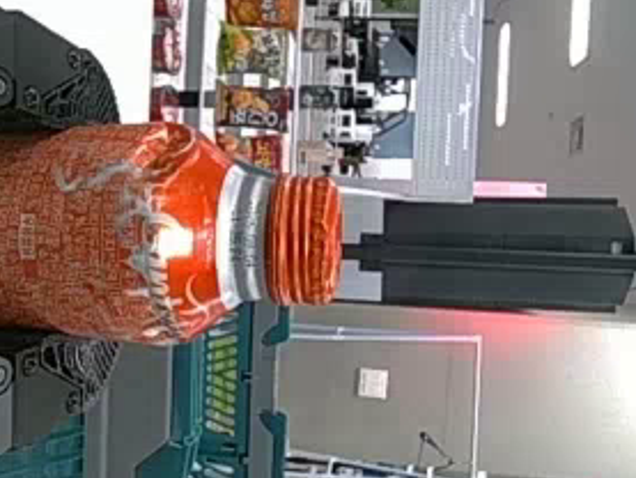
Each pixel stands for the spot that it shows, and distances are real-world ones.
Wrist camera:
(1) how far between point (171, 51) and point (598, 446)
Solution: 227cm
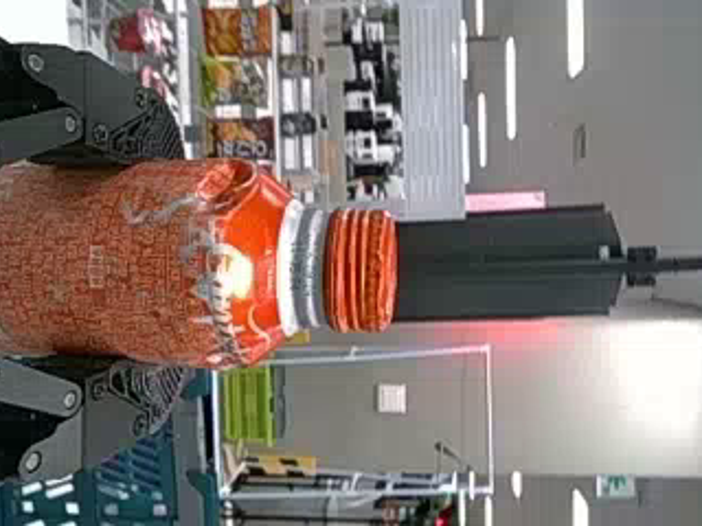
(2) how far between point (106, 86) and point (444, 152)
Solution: 147cm
